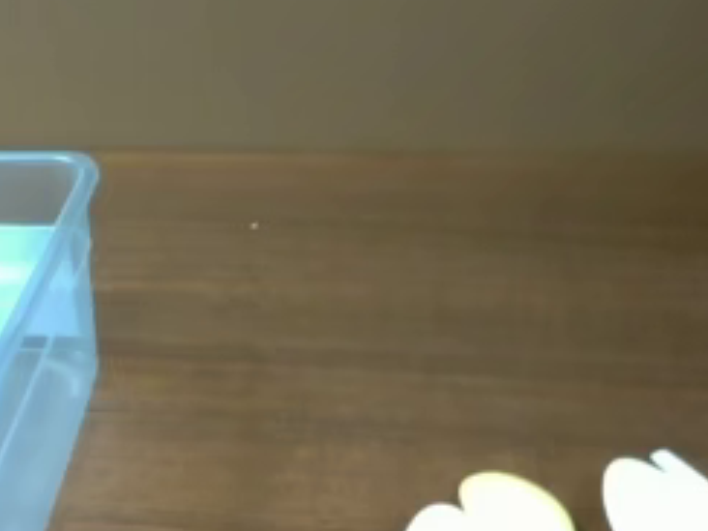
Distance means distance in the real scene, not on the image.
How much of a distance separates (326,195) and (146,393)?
0.20m

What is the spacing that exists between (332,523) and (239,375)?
0.09m

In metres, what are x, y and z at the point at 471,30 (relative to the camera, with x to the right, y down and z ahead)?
(0.072, -0.146, 0.580)

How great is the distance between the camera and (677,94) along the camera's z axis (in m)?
0.60

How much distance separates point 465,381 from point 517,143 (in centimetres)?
24.9

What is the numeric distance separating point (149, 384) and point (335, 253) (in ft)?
0.46

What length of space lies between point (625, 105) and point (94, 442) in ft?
1.30

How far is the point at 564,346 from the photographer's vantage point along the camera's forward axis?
1.438 feet

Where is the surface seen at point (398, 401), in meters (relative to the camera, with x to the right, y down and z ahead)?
(0.018, 0.056, 0.403)

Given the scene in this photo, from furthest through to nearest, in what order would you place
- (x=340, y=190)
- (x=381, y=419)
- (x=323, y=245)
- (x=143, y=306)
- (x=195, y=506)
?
(x=340, y=190), (x=323, y=245), (x=143, y=306), (x=381, y=419), (x=195, y=506)

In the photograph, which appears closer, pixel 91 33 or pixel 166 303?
pixel 166 303

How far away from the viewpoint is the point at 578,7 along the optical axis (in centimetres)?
57.1

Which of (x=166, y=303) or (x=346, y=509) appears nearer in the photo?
(x=346, y=509)

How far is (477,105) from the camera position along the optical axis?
1.993 feet

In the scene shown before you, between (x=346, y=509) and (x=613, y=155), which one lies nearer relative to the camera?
(x=346, y=509)

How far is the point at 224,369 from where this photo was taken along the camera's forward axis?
41.8cm

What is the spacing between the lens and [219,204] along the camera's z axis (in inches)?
21.83

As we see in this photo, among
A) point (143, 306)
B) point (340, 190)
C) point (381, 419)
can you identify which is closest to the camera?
point (381, 419)

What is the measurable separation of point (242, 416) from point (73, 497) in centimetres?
7.5

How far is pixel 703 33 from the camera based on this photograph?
0.58 metres

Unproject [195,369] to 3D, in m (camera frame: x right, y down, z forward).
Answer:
(-0.070, 0.046, 0.418)

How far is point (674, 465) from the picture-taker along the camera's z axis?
14.58 inches

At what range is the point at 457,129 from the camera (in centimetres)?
61.5
